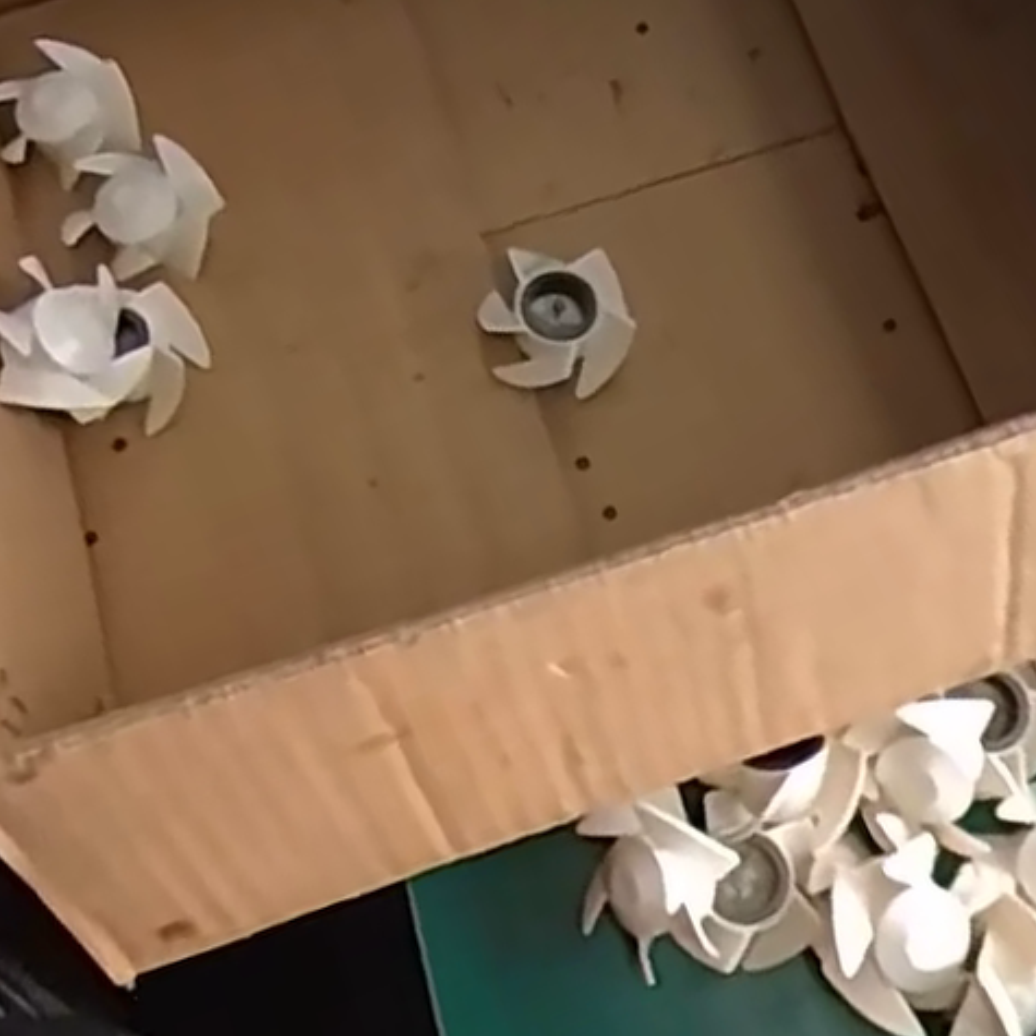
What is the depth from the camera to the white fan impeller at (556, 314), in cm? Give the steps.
Edge pixels: (478, 325), (637, 326)
True span parallel to the image plane ≈ 4.7 cm
Span in pixels = √((637 − 478)² + (326 − 325)²) = 159 px
Focal length ≈ 1320 px
Distance = focal length × true span / span in pixels = 1320 × 4.7 / 159 = 39.0 cm
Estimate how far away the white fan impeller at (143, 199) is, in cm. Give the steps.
Edge pixels: (69, 212), (222, 211)
True span parallel to the image plane ≈ 4.7 cm
Span in pixels = √((222 − 69)² + (212 − 211)²) = 153 px
Distance = focal length × true span / span in pixels = 1320 × 4.7 / 153 = 40.5 cm
